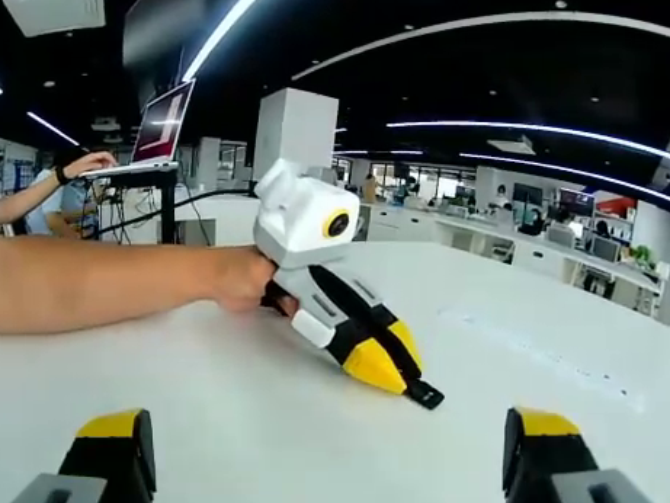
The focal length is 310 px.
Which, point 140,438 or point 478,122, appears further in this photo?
point 478,122

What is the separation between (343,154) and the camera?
576.7cm

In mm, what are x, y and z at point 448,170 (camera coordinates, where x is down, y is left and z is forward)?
(-1488, -2033, 5172)

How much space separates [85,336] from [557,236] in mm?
4335

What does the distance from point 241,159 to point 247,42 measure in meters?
2.512

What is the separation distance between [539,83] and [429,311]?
3.929m

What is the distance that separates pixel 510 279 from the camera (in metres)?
0.629

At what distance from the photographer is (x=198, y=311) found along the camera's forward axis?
316 mm

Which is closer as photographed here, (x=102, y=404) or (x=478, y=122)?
(x=102, y=404)

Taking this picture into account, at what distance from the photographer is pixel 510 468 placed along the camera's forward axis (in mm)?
68

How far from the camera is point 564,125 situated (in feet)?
11.080

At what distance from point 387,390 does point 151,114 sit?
1.057 meters

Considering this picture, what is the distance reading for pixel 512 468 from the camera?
0.067m

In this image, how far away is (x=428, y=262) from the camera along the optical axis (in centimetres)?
70.1

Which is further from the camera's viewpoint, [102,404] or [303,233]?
[303,233]

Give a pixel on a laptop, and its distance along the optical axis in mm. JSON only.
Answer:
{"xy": [163, 128], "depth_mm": 740}

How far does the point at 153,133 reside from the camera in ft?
2.559

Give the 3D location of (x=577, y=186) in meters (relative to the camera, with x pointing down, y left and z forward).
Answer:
(-1.315, -4.393, 4.223)

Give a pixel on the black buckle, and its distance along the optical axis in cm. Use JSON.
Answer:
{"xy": [423, 396], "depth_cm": 20.3}

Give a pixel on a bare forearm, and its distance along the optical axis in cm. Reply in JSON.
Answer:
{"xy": [67, 282], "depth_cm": 20.6}
